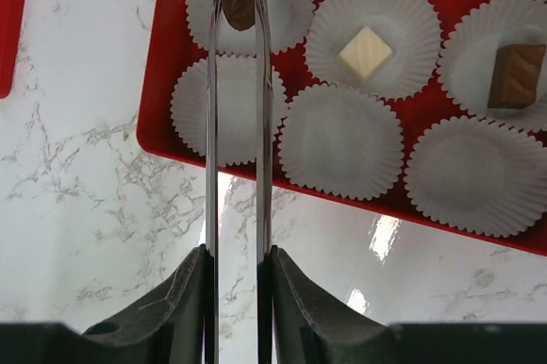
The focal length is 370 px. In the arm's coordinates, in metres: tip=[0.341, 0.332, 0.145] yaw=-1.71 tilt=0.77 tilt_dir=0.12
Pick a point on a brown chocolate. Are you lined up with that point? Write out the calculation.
Brown chocolate: pixel (519, 62)
Going straight down, the gripper lands at: (283, 211)
Error right in the picture: about 0.139 m
Error up in the picture: about 0.092 m
Picture right, in the arm's axes = (cos(yaw), sin(yaw)) = (cos(-1.71), sin(-1.71)) = (-0.139, -0.990)
Picture up, in the arm's axes = (-sin(yaw), cos(yaw)) = (0.990, -0.139)
Move = error right * picture right + error up * picture up = 0.139 * (-0.139, -0.990) + 0.092 * (0.990, -0.139) = (0.072, -0.150) m
New position = tip + move = (0.341, 0.332) + (0.072, -0.150) = (0.413, 0.182) m
Length of the move = sqrt(0.072^2 + (-0.150)^2) = 0.166 m
Lined up (within 0.02 m)? 0.166 >= 0.02, so no
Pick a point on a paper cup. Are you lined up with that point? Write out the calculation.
Paper cup: pixel (399, 15)
Going straight down, the gripper lands at: (283, 211)
Error right in the picture: about 0.073 m
Error up in the picture: about 0.123 m
Picture right, in the arm's axes = (cos(yaw), sin(yaw)) = (cos(-1.71), sin(-1.71)) = (-0.139, -0.990)
Picture up, in the arm's axes = (-sin(yaw), cos(yaw)) = (0.990, -0.139)
Move = error right * picture right + error up * picture up = 0.073 * (-0.139, -0.990) + 0.123 * (0.990, -0.139) = (0.112, -0.089) m
New position = tip + move = (0.341, 0.332) + (0.112, -0.089) = (0.453, 0.243) m
Length of the move = sqrt(0.112^2 + (-0.089)^2) = 0.143 m
Lined up (within 0.02 m)? 0.143 >= 0.02, so no
